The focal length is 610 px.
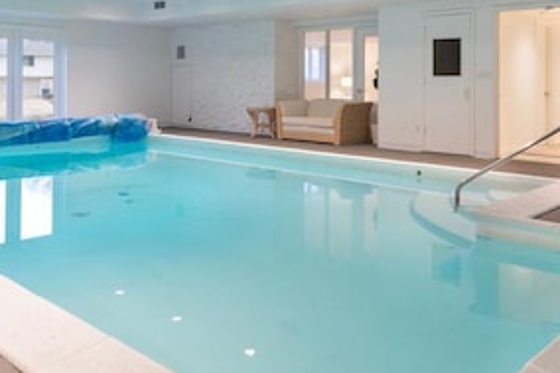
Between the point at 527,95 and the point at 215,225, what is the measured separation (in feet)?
20.7

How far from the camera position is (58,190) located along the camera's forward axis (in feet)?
21.1

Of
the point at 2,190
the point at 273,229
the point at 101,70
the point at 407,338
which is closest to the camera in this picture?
the point at 407,338

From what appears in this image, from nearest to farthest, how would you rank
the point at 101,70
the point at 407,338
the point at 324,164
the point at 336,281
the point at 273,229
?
the point at 407,338 < the point at 336,281 < the point at 273,229 < the point at 324,164 < the point at 101,70

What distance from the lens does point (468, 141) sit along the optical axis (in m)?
8.62

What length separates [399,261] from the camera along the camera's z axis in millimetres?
4121

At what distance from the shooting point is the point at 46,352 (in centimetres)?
224

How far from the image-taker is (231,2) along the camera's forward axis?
400 inches

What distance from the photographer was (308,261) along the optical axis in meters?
4.06

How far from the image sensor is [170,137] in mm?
10474

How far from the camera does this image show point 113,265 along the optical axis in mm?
3918

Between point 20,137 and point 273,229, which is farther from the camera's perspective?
point 20,137

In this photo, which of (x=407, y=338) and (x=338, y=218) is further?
(x=338, y=218)

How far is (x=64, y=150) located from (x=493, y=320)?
8356 millimetres

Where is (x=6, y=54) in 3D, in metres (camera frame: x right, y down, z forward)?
(-5.14, -2.50, 11.14)

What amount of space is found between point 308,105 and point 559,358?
29.0 feet

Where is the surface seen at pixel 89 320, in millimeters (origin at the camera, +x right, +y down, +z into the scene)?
(-929, 640, 3043)

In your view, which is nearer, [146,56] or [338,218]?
[338,218]

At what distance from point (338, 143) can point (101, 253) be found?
6.04 meters

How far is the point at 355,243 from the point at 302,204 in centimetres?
139

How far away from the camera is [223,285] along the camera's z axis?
142 inches

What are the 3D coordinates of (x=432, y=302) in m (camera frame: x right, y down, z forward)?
(0.82, 0.61, 3.42)

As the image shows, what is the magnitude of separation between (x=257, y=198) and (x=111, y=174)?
2387mm
